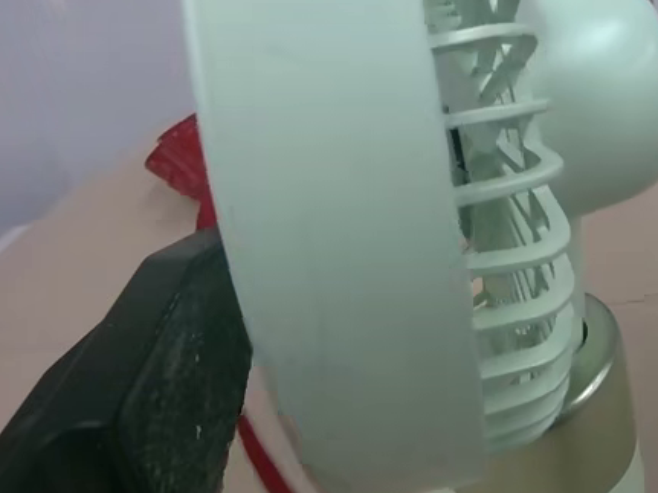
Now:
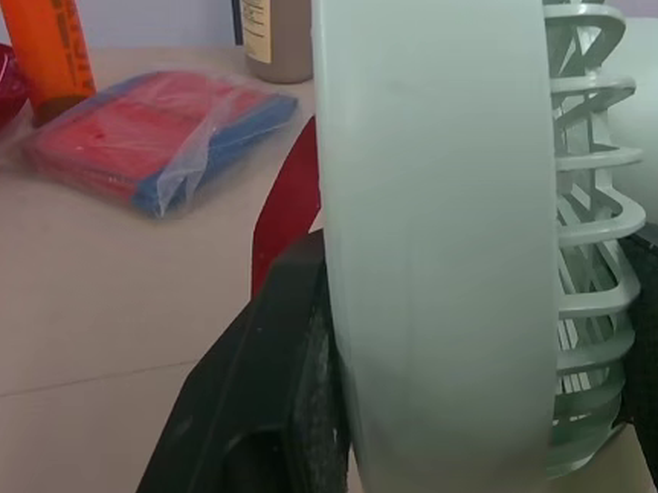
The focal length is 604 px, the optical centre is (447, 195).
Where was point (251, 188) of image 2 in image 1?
hidden
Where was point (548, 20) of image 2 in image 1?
on the gripper
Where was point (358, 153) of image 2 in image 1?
moved
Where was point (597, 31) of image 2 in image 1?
on the gripper
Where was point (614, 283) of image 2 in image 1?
on the gripper
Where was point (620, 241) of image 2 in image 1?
on the gripper
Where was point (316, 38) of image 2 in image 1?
moved
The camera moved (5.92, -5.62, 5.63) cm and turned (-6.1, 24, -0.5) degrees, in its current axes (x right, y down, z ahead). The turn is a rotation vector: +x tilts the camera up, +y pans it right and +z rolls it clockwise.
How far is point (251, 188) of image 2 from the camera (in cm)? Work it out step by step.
Match in image 1: hidden, so can't triangulate
Depth by eye ≈ 40.3 cm
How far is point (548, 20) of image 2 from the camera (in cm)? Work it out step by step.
Match in image 1: it moves with the camera, so can't triangulate
Depth by eye ≈ 7.3 cm
